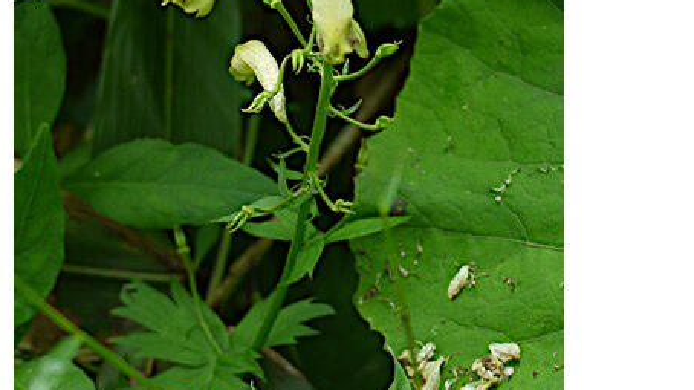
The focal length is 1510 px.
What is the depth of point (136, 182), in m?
0.39
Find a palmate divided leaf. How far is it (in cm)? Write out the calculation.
Location: (199, 347)
Edge pixels: (135, 357), (332, 311)
Size in pixels = √((332 - 135)² + (357 - 311)²) = 202 px
True size ≈ 4.6 cm
Distance = focal length × true size / size in pixels = 1510 × 4.6 / 202 = 34.4 cm
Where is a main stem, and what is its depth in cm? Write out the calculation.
Location: (304, 207)
Edge pixels: (259, 347), (332, 66)
Size in pixels = √((332 - 259)² + (347 - 66)²) = 290 px
True size ≈ 5.3 cm
Distance = focal length × true size / size in pixels = 1510 × 5.3 / 290 = 27.6 cm
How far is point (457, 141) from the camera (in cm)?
37.2
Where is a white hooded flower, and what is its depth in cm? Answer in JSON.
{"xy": [330, 2], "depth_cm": 26.1}
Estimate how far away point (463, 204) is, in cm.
36.2
